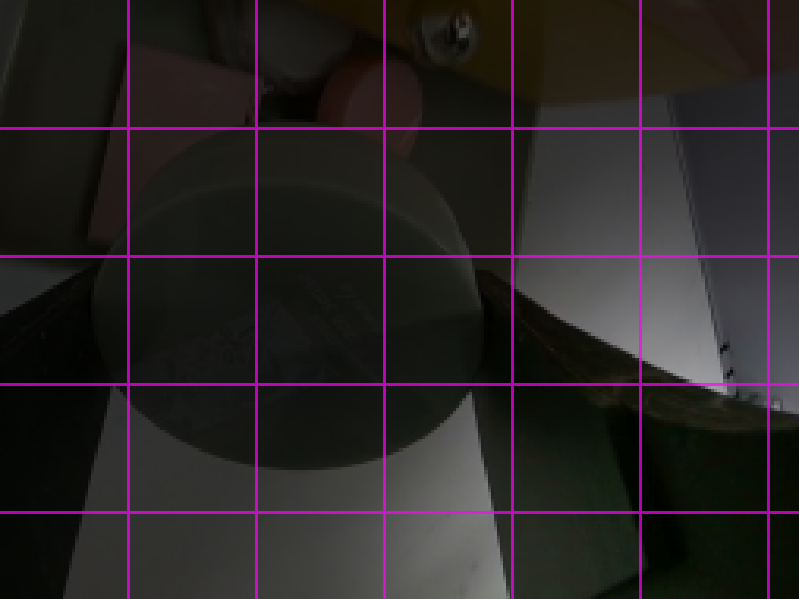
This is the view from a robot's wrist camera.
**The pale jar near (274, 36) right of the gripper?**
no

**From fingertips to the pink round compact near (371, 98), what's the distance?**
14.1 cm

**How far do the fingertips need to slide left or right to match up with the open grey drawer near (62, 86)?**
8.3 cm left

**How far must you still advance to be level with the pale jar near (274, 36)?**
13.8 cm

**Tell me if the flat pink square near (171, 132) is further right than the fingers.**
no

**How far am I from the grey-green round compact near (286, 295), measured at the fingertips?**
3.6 cm

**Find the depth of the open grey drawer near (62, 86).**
22.3 cm

